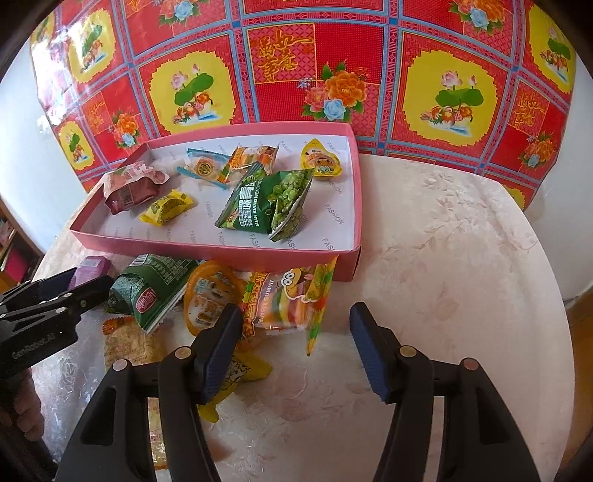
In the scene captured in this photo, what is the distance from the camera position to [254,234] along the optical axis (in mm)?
166

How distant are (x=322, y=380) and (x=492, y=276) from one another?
14.3cm

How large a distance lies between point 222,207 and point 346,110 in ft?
0.531

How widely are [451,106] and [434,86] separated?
0.100 ft

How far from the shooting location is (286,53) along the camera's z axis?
0.161m

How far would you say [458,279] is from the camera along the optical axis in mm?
129

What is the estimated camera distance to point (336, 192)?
0.619 ft

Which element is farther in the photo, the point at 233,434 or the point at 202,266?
the point at 202,266

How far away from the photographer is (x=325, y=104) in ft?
0.666

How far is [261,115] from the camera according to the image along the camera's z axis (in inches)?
8.77

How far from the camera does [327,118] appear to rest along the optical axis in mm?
217

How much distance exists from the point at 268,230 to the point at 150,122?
0.249 metres

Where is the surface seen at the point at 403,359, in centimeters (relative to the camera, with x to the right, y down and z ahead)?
(3.8, 4.0, 6.8)

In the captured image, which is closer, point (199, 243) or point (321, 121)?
point (199, 243)

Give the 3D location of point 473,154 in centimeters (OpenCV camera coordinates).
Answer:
(22.1, -11.8, 20.2)

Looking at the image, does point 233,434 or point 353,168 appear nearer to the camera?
point 233,434

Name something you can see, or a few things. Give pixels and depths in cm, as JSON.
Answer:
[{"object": "orange jelly cup", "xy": [208, 297], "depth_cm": 12.0}, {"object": "green pea bag", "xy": [152, 289], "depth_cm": 10.4}, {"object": "green pea packet", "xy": [267, 204], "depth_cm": 14.9}, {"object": "burger gummy packet", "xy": [293, 300], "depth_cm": 10.6}, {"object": "pink box", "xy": [222, 250], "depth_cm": 12.4}]

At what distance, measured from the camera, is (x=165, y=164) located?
255mm
